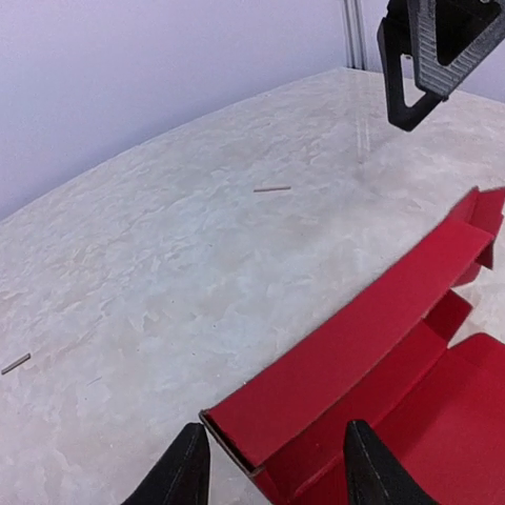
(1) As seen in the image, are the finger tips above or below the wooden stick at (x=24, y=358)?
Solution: below
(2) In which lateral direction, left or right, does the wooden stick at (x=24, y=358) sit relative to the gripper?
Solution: left
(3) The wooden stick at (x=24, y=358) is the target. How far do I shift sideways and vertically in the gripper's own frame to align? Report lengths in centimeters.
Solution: 18.9 left; 8.8 down
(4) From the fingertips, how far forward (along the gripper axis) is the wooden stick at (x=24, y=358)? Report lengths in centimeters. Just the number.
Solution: 11.3
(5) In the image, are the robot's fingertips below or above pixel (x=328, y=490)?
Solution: above
